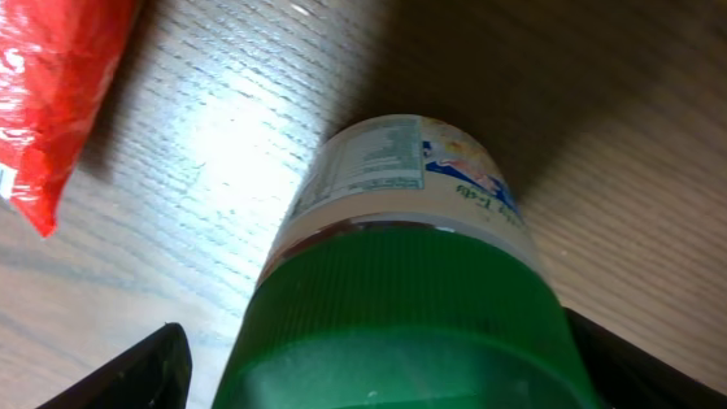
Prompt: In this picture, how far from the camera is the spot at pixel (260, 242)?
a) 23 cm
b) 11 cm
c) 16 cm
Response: c

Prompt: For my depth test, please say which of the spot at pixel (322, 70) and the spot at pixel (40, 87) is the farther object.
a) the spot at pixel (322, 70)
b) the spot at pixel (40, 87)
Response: a

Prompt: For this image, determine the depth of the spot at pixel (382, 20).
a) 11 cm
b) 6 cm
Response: a

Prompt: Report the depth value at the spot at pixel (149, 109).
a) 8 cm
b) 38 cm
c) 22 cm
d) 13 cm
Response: d

